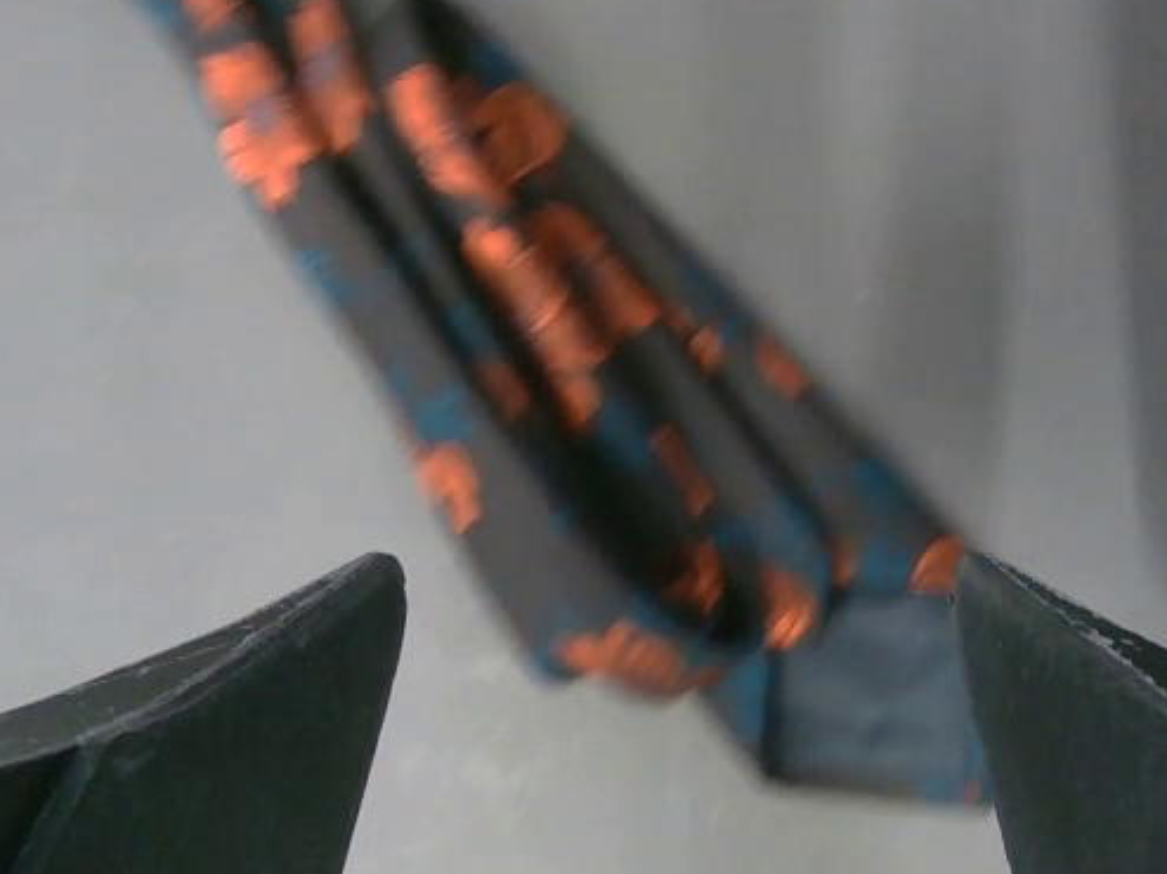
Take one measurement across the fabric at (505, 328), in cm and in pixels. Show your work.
Physical size ≈ 7.5 cm
Edges: (400, 422), (643, 206)
Apparent size = √((643 − 400)² + (422 − 206)²) = 325 px
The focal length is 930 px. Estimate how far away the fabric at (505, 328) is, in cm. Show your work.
Distance from the camera = focal length × physical size / apparent size = 930 × 7.5 / 325 = 21.5 cm
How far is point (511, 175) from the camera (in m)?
0.210
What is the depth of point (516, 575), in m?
0.207
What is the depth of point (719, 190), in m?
0.213
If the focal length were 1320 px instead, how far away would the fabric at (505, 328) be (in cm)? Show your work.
Distance from the camera = focal length × physical size / apparent size = 1320 × 7.5 / 325 = 30.5 cm
